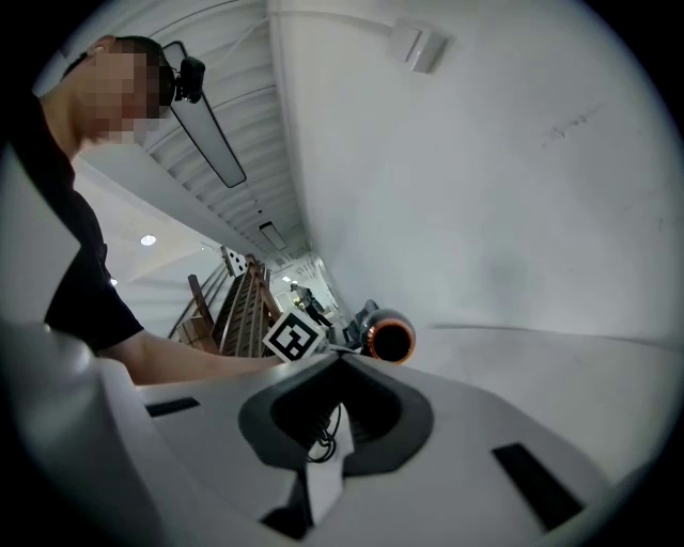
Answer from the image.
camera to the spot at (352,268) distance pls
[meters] Estimated at 1.423 meters.
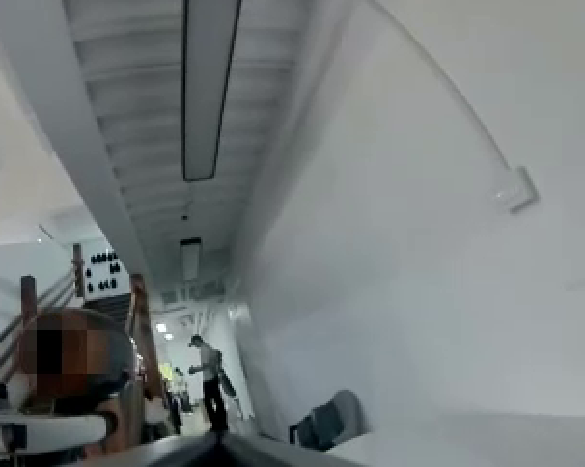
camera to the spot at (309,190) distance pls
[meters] Estimated at 1.769 meters.
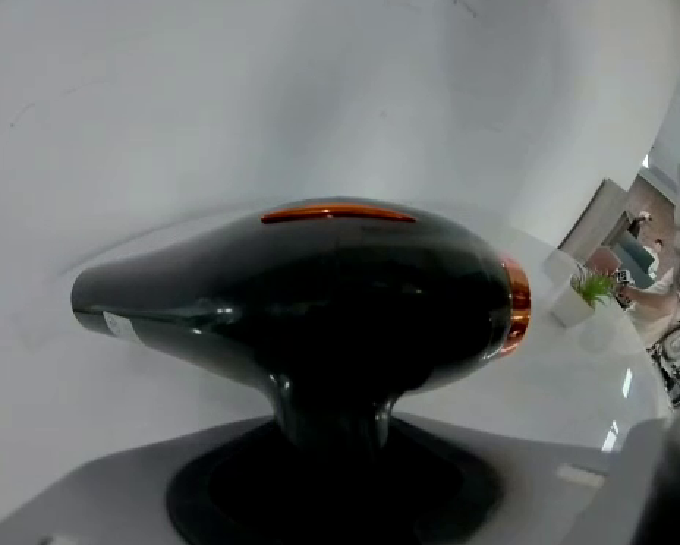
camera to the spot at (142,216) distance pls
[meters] Estimated at 0.226 meters.
